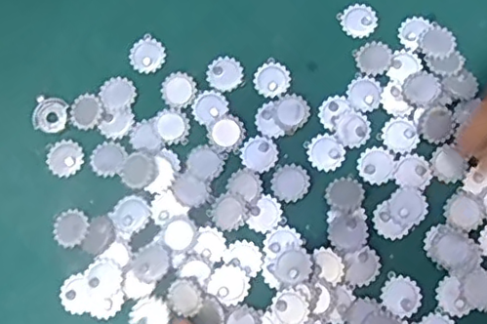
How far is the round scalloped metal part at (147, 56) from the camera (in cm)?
36.1
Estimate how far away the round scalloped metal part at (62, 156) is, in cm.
34.9
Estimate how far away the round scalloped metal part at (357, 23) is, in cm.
36.1
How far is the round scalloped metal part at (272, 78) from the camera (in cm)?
35.5
